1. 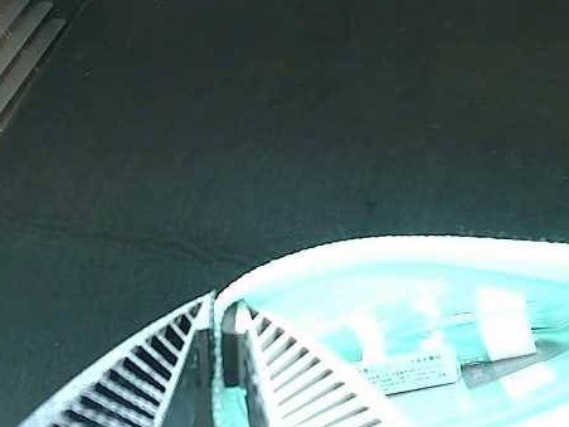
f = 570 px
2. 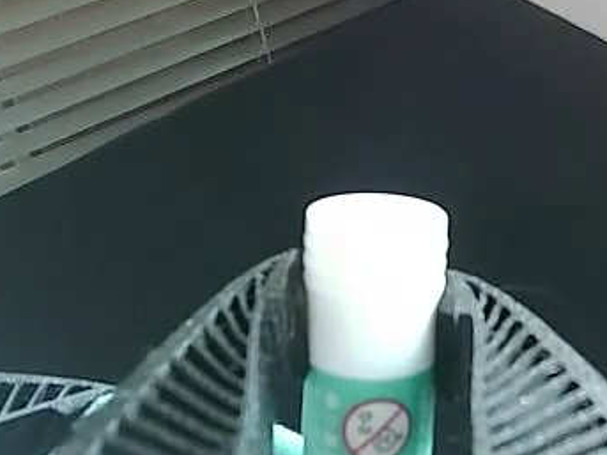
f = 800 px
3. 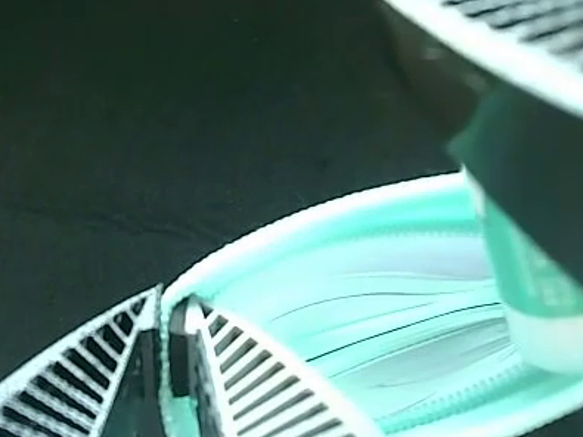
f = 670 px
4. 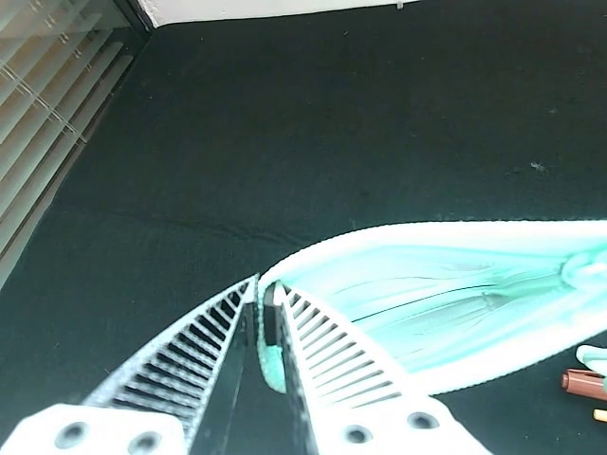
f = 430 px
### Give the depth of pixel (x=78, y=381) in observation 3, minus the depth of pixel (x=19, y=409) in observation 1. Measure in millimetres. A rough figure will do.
-286mm

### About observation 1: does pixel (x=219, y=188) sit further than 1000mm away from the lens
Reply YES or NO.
NO

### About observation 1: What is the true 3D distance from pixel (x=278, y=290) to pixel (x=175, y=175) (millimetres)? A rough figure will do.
Around 329mm

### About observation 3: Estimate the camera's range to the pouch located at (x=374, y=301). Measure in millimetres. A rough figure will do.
Around 161mm

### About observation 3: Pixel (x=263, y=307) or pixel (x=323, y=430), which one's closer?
Pixel (x=323, y=430)

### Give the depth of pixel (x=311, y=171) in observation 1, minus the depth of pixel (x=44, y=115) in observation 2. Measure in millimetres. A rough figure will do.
-252mm

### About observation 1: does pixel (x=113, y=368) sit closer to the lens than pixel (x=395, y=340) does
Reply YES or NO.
YES

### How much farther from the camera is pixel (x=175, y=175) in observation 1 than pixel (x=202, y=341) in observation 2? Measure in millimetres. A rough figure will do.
354mm

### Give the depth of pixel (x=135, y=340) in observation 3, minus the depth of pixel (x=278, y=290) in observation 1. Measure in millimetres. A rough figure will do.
-30mm

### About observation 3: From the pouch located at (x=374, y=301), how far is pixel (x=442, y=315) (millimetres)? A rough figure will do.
Around 15mm

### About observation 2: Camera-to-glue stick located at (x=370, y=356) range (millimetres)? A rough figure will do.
Around 117mm

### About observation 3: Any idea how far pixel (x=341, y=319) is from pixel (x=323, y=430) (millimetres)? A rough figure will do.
Around 67mm

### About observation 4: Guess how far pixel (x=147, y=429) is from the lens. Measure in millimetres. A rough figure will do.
Around 71mm

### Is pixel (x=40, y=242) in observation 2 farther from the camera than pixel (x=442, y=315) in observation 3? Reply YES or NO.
YES

